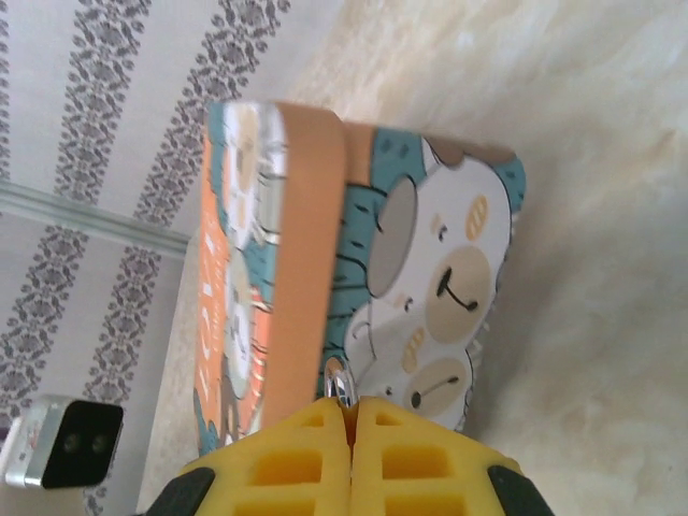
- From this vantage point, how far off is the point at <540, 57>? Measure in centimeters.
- 18.7 cm
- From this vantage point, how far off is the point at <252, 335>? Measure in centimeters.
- 10.5 cm
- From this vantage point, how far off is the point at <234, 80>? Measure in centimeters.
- 55.9 cm
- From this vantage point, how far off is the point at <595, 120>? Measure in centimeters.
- 15.6 cm
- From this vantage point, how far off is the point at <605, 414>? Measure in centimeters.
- 12.7 cm
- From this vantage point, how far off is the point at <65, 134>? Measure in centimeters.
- 63.7 cm
